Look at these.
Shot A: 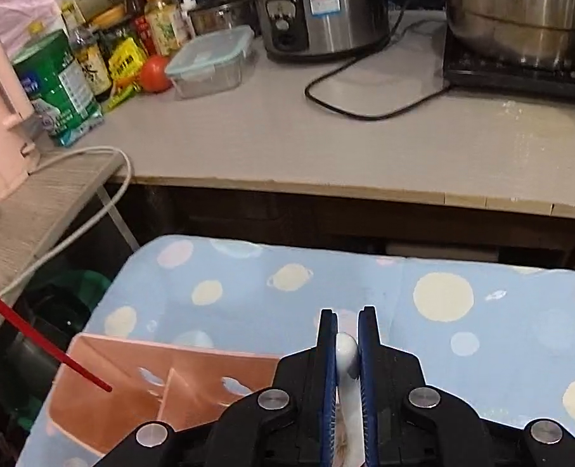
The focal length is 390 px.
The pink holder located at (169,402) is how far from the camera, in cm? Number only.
19.8

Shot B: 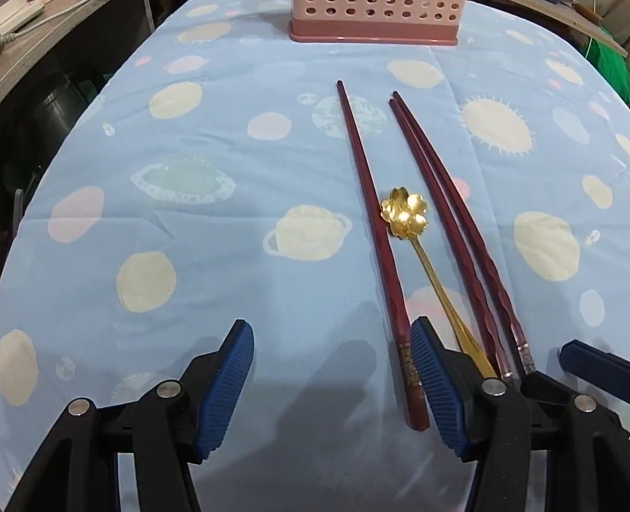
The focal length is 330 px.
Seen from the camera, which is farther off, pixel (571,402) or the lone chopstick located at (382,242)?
lone chopstick located at (382,242)

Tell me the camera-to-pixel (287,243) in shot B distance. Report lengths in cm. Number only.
16.8

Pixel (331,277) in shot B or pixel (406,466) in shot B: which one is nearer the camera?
pixel (406,466) in shot B

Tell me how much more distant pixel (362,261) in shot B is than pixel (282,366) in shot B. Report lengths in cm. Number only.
2.5

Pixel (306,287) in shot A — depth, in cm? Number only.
37.7

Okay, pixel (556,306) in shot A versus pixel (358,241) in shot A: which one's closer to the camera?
pixel (556,306) in shot A

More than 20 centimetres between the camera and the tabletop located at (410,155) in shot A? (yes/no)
yes

